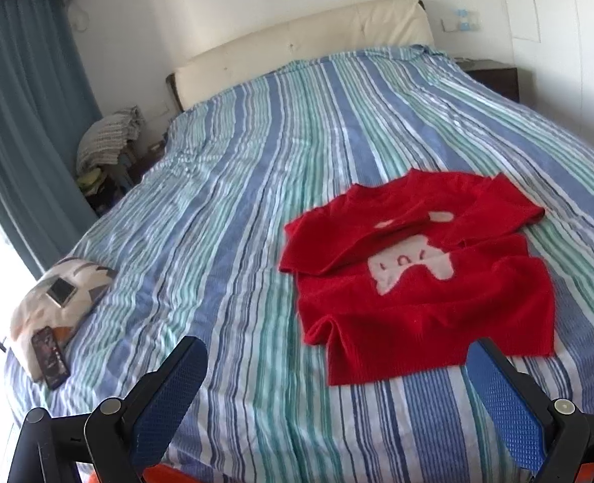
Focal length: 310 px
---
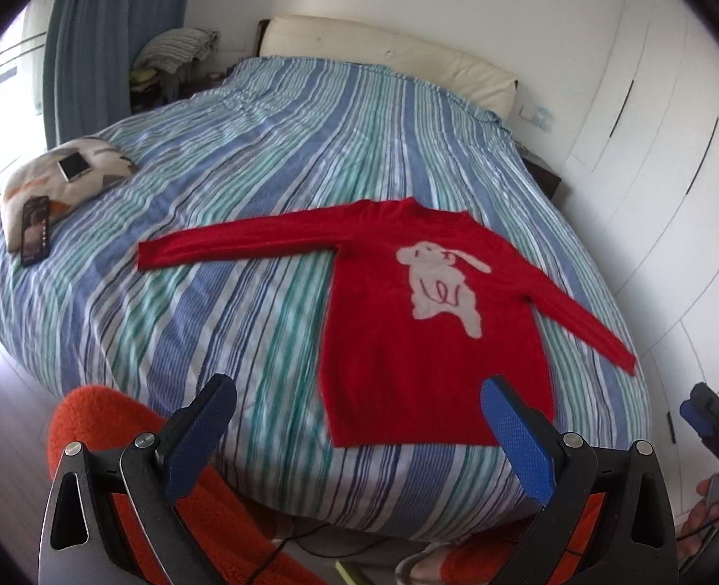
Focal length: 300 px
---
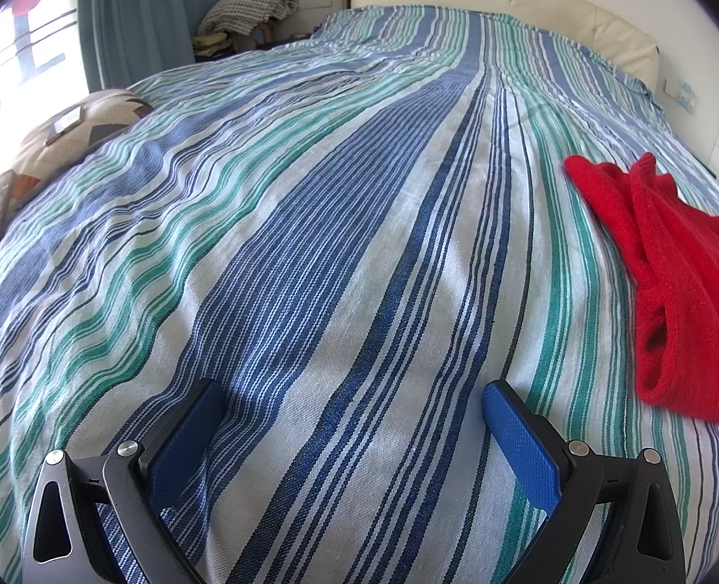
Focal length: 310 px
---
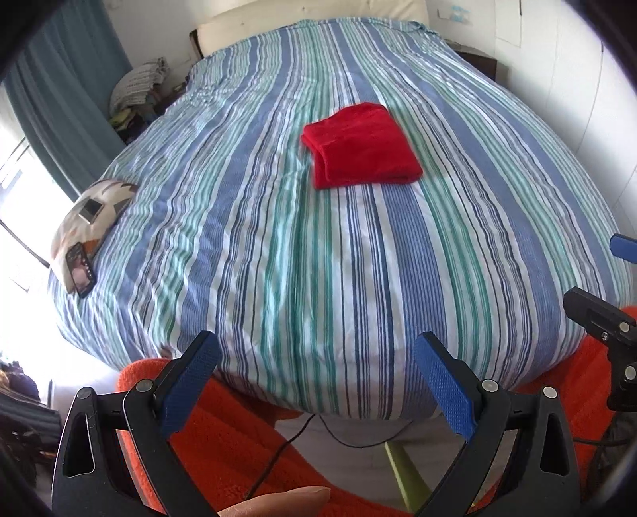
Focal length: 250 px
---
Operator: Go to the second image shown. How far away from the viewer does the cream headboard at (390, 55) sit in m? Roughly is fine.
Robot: 1.29
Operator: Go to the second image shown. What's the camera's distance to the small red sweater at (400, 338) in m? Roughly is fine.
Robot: 0.37
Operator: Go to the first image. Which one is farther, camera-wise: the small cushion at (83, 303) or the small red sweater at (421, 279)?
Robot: small cushion
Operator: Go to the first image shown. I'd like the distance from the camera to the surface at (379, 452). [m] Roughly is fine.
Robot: 0.25
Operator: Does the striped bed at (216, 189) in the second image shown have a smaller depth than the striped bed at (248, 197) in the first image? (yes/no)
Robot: yes
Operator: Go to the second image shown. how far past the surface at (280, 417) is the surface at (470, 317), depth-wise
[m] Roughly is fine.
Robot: 0.13
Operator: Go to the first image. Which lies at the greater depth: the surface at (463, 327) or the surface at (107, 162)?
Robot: surface at (107, 162)
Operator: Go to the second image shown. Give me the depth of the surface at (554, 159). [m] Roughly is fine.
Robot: 1.69
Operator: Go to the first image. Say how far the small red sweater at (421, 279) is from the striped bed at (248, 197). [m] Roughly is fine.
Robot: 0.52
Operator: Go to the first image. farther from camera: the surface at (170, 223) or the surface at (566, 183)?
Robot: surface at (170, 223)
